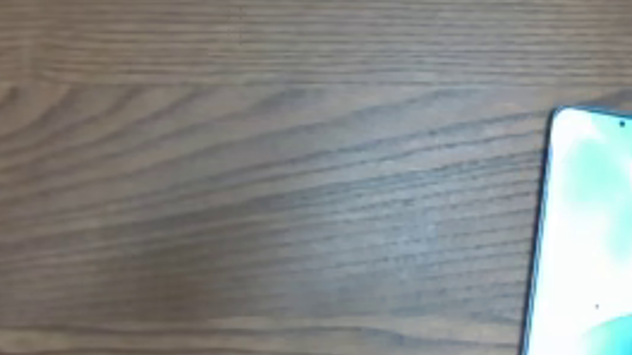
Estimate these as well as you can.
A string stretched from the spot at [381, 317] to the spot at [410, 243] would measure 41 mm.
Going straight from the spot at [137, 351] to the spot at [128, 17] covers 171 mm.
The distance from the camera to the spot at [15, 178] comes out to 402 mm.
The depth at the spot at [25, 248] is 398 mm.
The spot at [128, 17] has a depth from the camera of 414 mm.
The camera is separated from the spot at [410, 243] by 404 mm.
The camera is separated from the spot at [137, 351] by 393 mm.
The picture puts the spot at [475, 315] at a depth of 400 mm.
